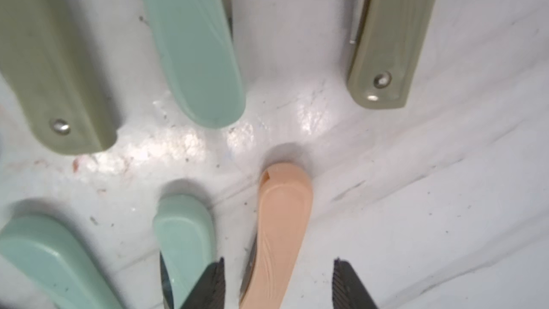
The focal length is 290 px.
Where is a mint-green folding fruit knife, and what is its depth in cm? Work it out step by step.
Pixel: (183, 224)
Endpoints: (160, 257), (215, 250)
Size in the image = √((215 - 160)² + (257 - 250)²) = 55 px
Physical size ≈ 2.3 cm
Depth = focal length × physical size / size in the image = 290 × 2.3 / 55 = 12.1 cm
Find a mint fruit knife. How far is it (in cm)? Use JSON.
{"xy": [38, 245], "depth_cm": 10.6}
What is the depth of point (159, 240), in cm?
11.3
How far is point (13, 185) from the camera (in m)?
0.100
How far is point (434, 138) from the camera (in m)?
0.119
